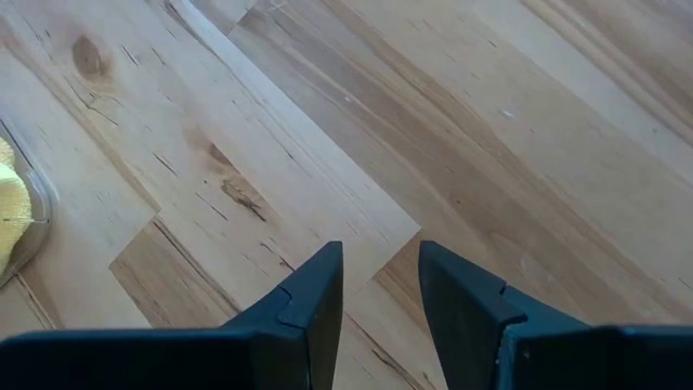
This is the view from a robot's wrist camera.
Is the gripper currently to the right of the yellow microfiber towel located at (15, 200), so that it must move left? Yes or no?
yes
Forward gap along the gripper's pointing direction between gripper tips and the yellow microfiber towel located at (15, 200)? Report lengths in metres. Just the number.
0.071
